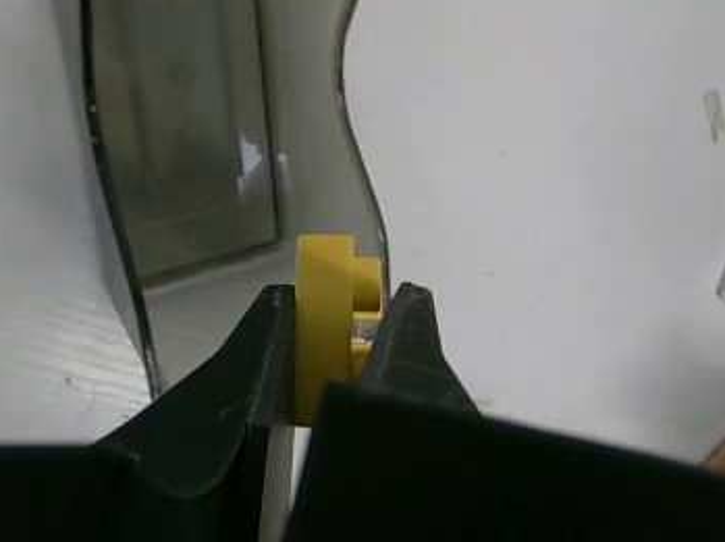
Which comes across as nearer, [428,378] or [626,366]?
[428,378]

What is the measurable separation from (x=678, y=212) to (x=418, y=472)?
1.397 ft

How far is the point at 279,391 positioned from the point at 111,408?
22.0cm

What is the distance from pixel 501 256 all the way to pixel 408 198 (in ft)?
0.212

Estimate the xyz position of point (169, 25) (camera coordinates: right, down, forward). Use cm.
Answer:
(-6.2, -7.9, 25.5)

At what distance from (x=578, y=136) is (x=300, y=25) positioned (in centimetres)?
15.1

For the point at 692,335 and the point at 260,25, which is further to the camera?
the point at 692,335

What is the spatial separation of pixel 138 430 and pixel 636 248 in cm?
37.5

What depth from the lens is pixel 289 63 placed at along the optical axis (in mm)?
282

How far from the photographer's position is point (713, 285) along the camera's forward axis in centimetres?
47.0

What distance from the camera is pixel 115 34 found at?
24.8cm

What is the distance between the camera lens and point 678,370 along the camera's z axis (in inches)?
19.11

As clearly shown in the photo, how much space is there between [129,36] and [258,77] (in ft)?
0.154

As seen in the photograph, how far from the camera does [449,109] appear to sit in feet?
1.068

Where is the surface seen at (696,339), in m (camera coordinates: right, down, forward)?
(0.193, 0.039, 0.483)

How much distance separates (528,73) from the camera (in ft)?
1.112

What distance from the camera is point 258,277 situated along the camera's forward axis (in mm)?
311

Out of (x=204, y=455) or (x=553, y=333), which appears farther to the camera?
(x=553, y=333)

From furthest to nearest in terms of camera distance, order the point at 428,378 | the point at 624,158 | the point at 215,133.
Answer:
the point at 624,158, the point at 215,133, the point at 428,378

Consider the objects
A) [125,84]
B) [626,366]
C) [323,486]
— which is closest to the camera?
[323,486]

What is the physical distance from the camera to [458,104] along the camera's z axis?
0.327 m

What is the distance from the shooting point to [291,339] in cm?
12.0

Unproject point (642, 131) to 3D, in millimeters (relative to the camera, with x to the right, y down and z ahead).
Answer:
(133, -66, 389)
